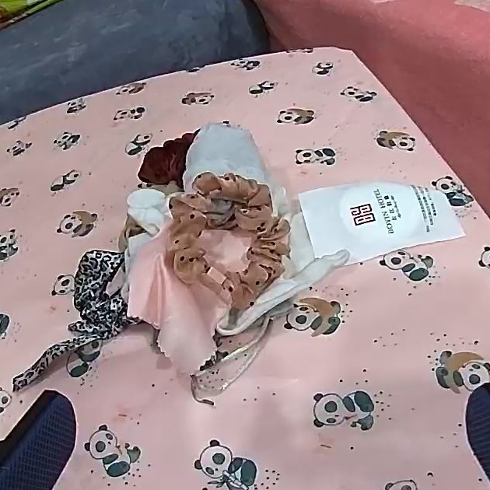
1. i need to know: does the blue cushion located at column 128, row 29 go farther from the camera or closer to the camera when it's moved to the tan scrunchie?
closer
2. If you start at the tan scrunchie and move toward the blue cushion located at column 128, row 29 in the picture, do you go down or up?
up
3. Pick the tan scrunchie as your reference: is the blue cushion located at column 128, row 29 to the left or to the right in the frame?
left
4. Do you think the tan scrunchie is too wide for the gripper fingers if they open to 100 mm? Write 1 for yes and 0 for no.
0
